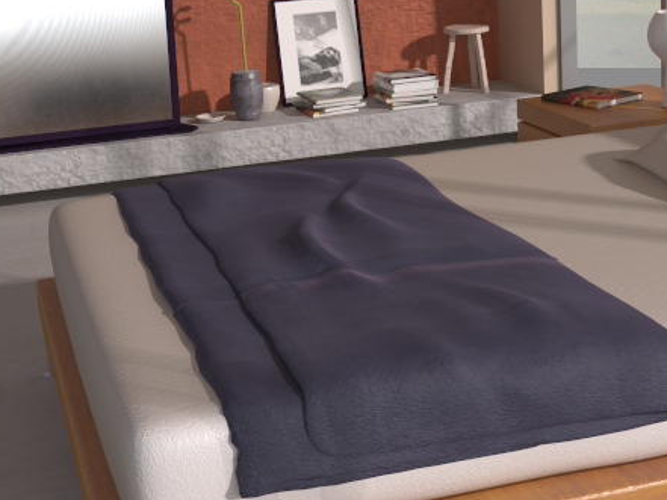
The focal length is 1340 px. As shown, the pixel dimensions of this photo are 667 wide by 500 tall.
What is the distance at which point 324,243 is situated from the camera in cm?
314

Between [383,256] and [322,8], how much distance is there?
410 cm

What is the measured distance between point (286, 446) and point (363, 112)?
443 cm

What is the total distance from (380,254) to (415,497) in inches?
29.3

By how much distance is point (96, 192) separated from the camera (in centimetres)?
656

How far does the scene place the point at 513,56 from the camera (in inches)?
281

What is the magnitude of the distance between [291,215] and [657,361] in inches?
48.2

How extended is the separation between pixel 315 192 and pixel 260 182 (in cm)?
27

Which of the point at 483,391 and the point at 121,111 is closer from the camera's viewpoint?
the point at 483,391

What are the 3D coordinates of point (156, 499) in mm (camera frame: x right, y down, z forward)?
(-307, 433, 2353)

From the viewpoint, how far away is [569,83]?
6818 millimetres

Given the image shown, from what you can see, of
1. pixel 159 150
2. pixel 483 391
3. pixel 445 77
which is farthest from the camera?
pixel 445 77

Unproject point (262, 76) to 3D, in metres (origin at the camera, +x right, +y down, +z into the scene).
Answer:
(-0.37, -0.91, 6.99)

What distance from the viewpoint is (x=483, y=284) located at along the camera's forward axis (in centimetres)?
283

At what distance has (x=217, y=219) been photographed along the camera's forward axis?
3.51 metres

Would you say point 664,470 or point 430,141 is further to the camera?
point 430,141

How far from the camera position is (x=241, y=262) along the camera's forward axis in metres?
3.09

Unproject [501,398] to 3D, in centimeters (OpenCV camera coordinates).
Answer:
(31, 27, 244)

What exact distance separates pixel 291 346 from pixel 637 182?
1531 mm

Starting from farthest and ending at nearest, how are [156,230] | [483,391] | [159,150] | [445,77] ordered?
[445,77], [159,150], [156,230], [483,391]

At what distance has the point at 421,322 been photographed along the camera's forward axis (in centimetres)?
263

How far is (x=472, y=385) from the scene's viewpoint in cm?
242

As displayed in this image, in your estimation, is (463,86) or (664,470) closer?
(664,470)
